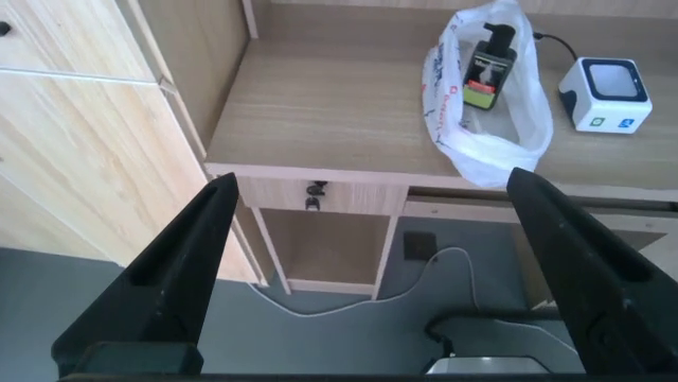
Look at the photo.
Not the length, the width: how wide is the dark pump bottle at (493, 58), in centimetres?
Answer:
Best guess: 5.9 centimetres.
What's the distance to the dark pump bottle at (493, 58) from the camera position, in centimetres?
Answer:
Around 52.7 centimetres.
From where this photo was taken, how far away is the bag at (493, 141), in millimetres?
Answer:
Depth: 445 millimetres.
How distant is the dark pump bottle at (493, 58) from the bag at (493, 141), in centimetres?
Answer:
Just about 16.5 centimetres.
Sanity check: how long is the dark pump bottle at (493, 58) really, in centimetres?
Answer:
I'd guess 12.9 centimetres.
